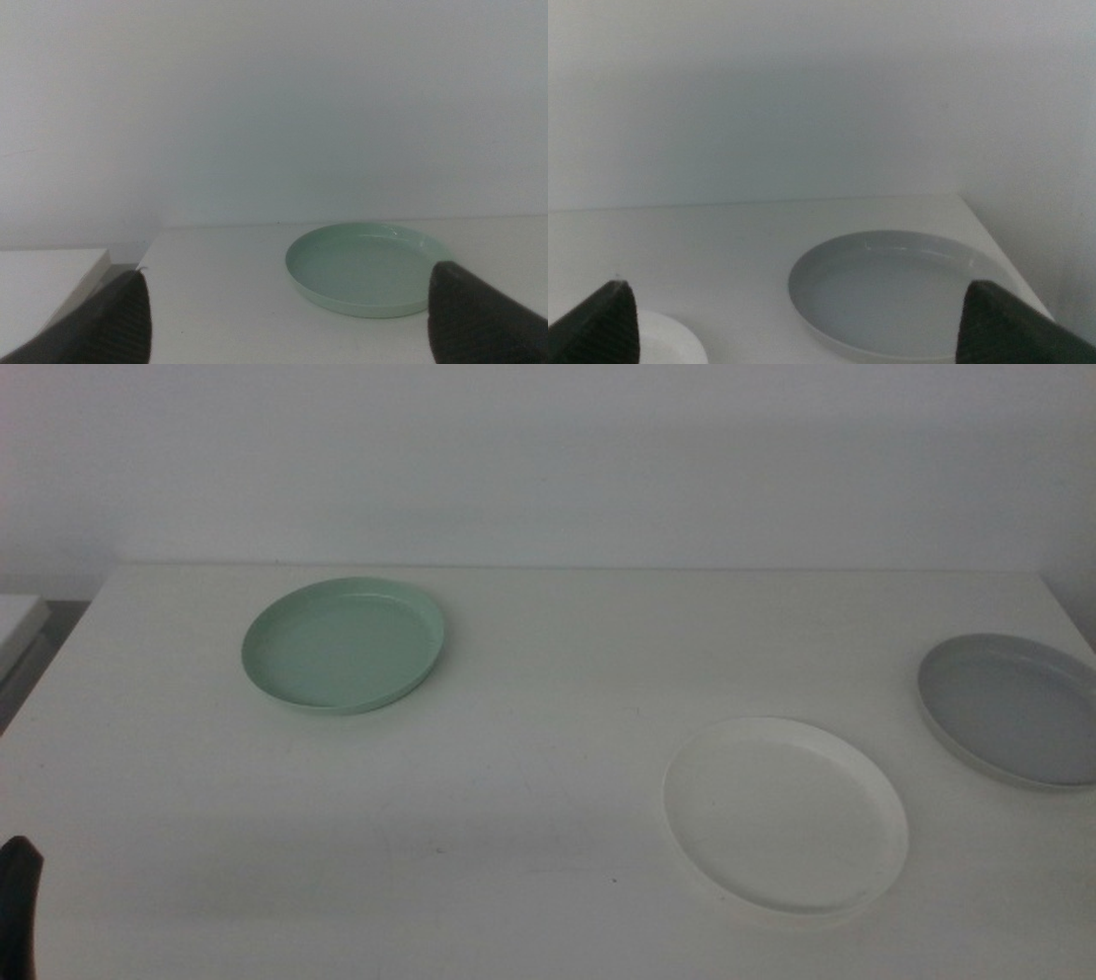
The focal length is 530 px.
shift to point the fingers at the white bowl @ [671, 356]:
left 8.0 centimeters / down 18.8 centimeters
range to the grey bowl @ [904, 297] from gripper tips:
36.9 centimeters
lens-to-white bowl @ [671, 356] distance:
39.8 centimeters
